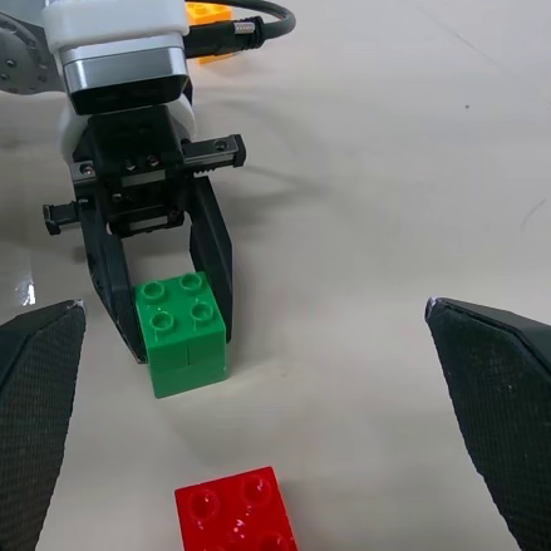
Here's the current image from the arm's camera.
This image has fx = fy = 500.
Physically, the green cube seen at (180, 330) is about 45mm in length.
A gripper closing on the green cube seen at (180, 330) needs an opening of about 29mm.
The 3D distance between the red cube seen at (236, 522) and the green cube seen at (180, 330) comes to 67mm.
